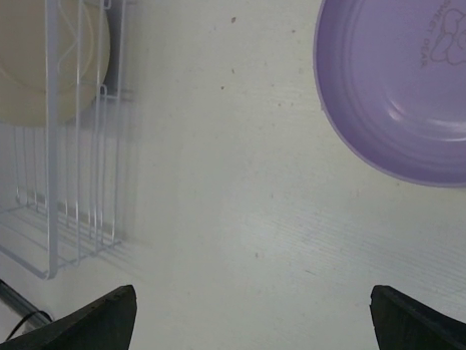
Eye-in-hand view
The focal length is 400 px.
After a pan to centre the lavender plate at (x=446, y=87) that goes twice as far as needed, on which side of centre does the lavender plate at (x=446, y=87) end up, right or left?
left

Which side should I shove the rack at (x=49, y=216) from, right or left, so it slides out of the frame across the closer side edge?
right

